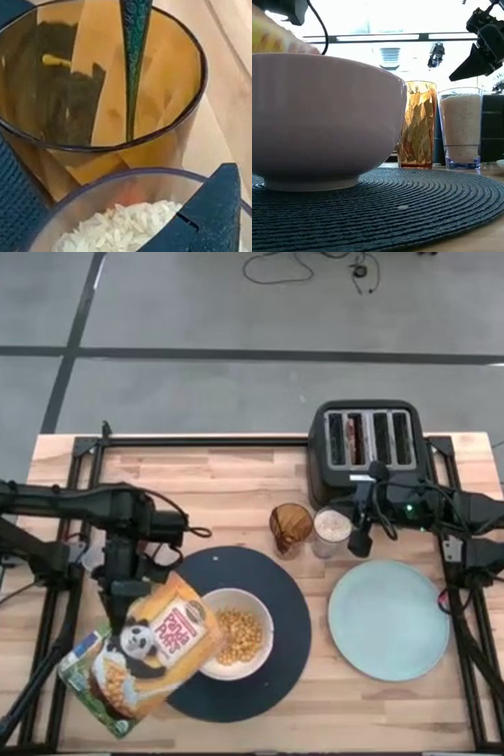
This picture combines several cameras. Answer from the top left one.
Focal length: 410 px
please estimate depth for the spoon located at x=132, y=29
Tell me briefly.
About 20.3 cm.

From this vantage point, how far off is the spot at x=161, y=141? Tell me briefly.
15.8 cm or so.

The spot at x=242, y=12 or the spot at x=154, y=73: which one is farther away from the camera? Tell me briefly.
The spot at x=242, y=12 is more distant.

